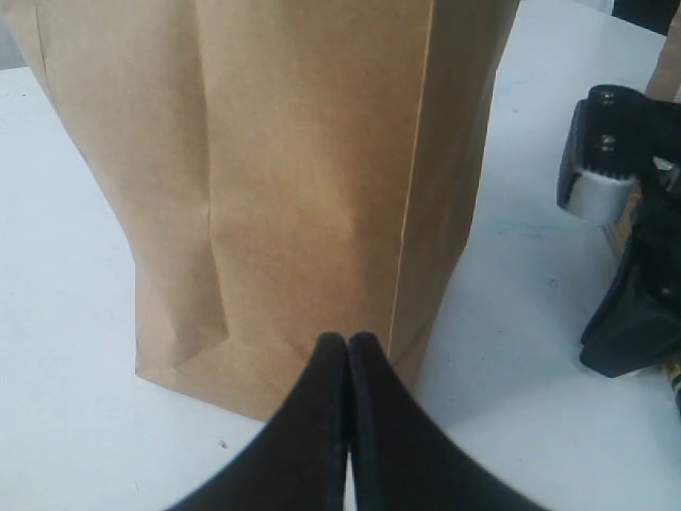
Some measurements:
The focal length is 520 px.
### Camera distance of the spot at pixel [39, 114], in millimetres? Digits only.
520

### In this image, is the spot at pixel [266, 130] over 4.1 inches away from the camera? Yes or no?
yes

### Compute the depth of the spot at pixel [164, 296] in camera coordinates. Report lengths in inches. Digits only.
9.2

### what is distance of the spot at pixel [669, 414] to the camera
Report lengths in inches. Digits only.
11.3

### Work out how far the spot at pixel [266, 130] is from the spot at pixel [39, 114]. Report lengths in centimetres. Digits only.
44.2

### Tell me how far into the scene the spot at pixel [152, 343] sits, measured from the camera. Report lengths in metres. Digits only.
0.265

